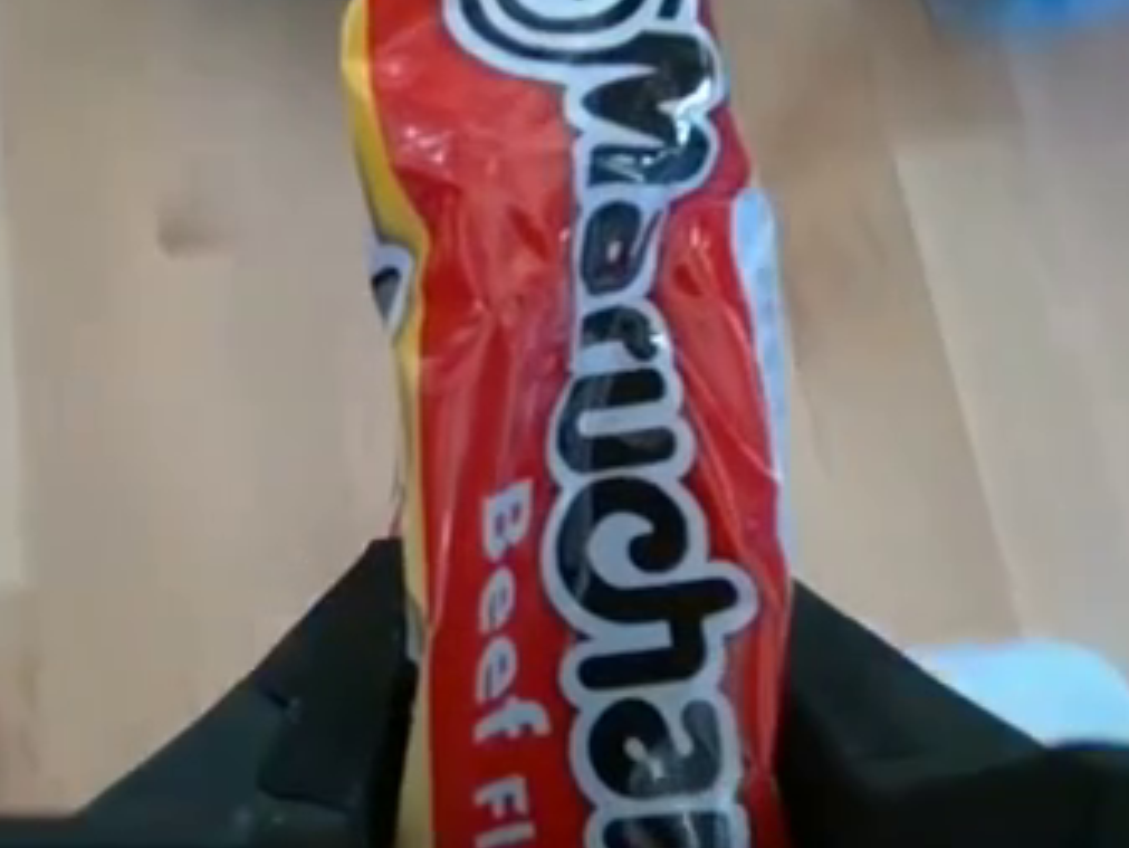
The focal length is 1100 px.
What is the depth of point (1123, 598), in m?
0.31
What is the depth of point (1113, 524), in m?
0.32
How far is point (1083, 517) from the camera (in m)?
0.32
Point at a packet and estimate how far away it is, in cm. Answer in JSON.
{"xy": [567, 202], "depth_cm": 7.3}
